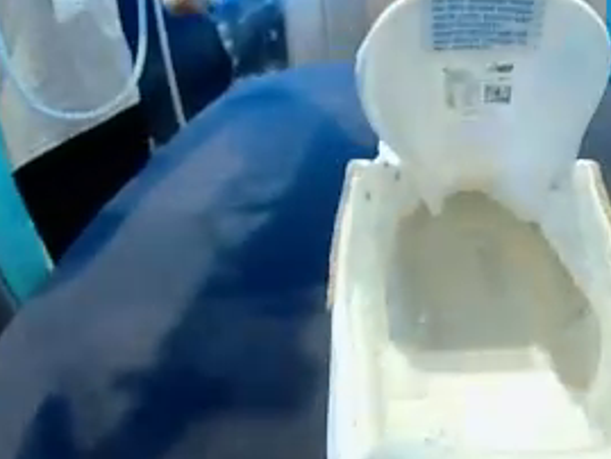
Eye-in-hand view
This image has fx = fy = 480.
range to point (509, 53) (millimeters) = 124
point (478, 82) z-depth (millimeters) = 131
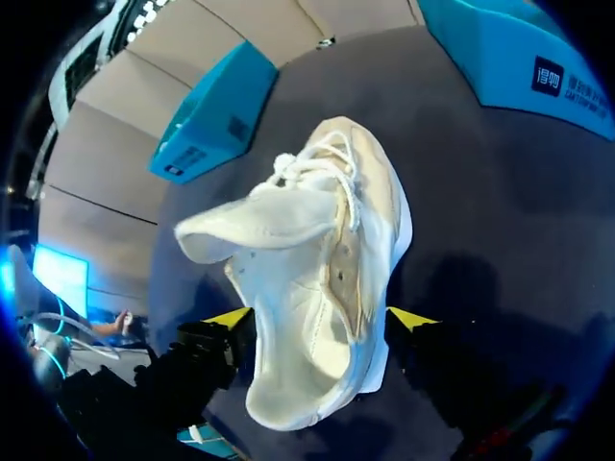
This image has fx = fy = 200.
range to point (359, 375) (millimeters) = 97
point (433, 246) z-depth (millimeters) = 169
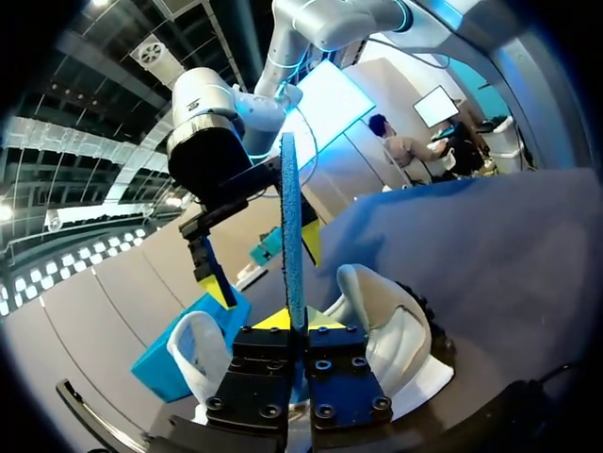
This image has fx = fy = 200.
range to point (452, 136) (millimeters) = 1424
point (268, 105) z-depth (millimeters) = 305
